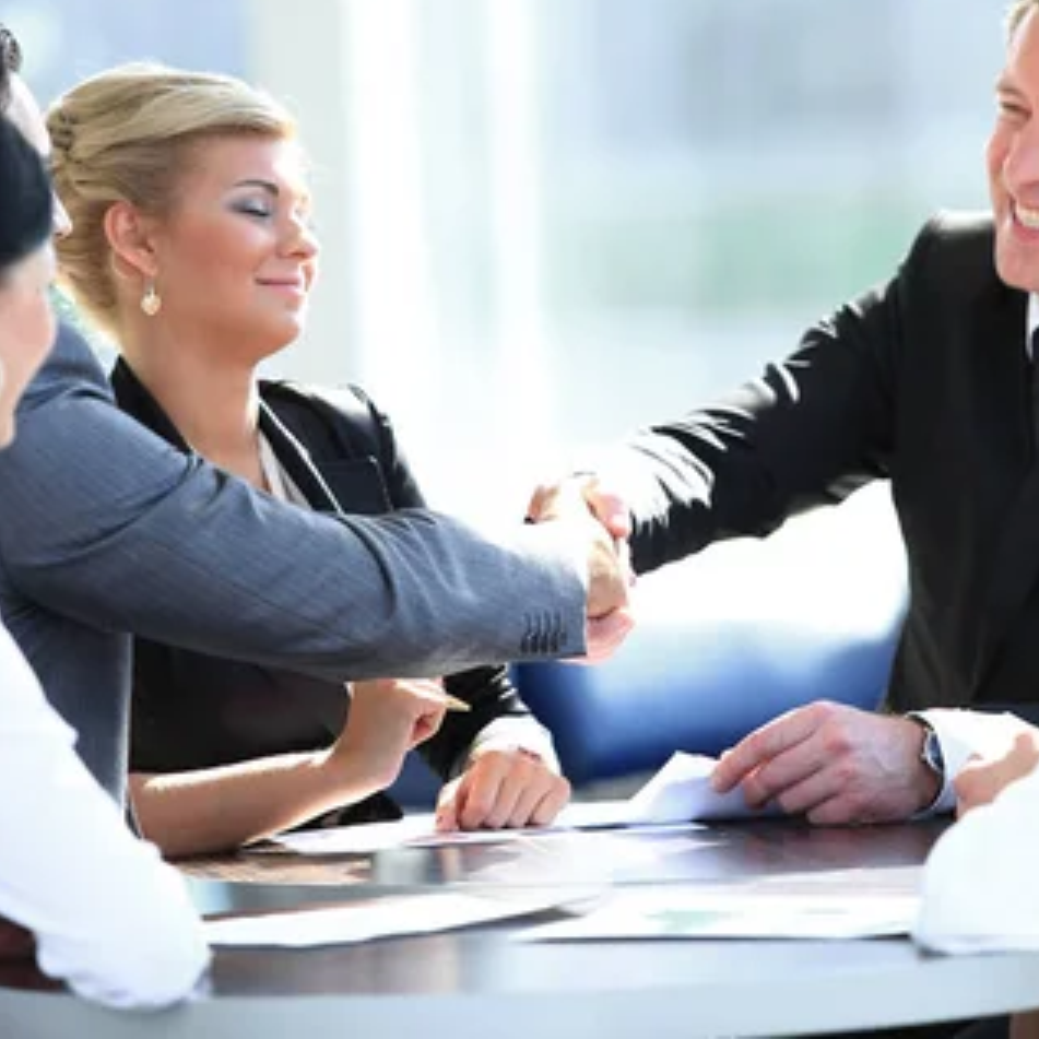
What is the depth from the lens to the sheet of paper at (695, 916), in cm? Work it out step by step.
Edge pixels: (526, 931), (912, 926)
Real span across the view ~ 28.1 cm
Span in pixels = sqrt((912 - 526)**2 + (931 - 926)**2) = 386 px
Focal length ~ 5870 px
Depth = focal length * real span / span in pixels = 5870 * 28.1 / 386 = 427.3 cm
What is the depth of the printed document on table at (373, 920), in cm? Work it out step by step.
Edge pixels: (208, 940), (592, 893)
Real span across the view ~ 28.9 cm
Span in pixels = sqrt((592 - 208)**2 + (940 - 893)**2) = 387 px
Depth = focal length * real span / span in pixels = 5870 * 28.9 / 387 = 438.4 cm
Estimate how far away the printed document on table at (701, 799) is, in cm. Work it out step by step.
Edge pixels: (629, 818), (778, 811)
Real span across the view ~ 13.5 cm
Span in pixels = sqrt((778 - 629)**2 + (818 - 811)**2) = 149 px
Depth = focal length * real span / span in pixels = 5870 * 13.5 / 149 = 531.8 cm
